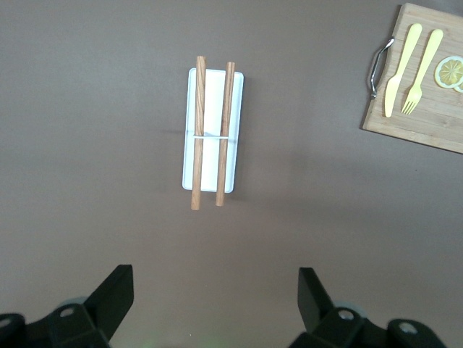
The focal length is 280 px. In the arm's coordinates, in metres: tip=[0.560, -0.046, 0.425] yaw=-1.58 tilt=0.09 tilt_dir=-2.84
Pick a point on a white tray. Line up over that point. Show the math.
White tray: pixel (214, 76)
Where the gripper would land: (222, 179)
Offset right in the picture ≈ -0.011 m
Offset up in the picture ≈ 0.186 m
Picture right, in the arm's axes = (cos(yaw), sin(yaw)) = (cos(-1.58), sin(-1.58)) = (-0.009, -1.000)
Picture up, in the arm's axes = (-sin(yaw), cos(yaw)) = (1.000, -0.009)
Move = offset right × picture right + offset up × picture up = -0.011 × (-0.009, -1.000) + 0.186 × (1.000, -0.009) = (0.186, 0.009) m
Target = tip + move = (0.560, -0.046) + (0.186, 0.009) = (0.746, -0.037) m
Length of the move = √(0.186² + 0.009²) = 0.186 m
Lined up to begin with (within 0.02 m)? 0.186 ≥ 0.02, so no
